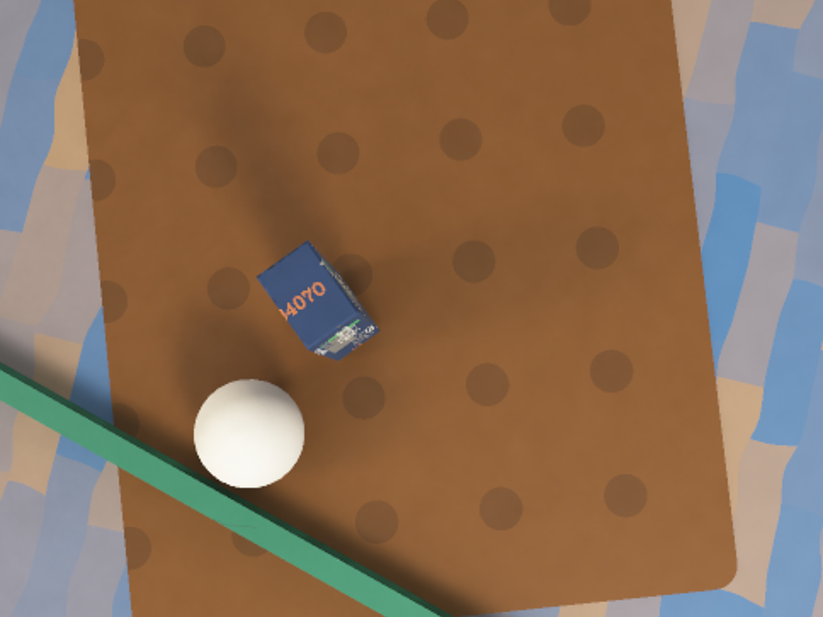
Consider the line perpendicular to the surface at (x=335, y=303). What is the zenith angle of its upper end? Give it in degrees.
approximately 1°
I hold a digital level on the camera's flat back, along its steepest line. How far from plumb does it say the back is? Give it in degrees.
approximately 84°
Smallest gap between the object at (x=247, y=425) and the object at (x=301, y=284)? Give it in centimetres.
approximately 2 cm
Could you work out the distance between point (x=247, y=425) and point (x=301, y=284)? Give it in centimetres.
approximately 6 cm
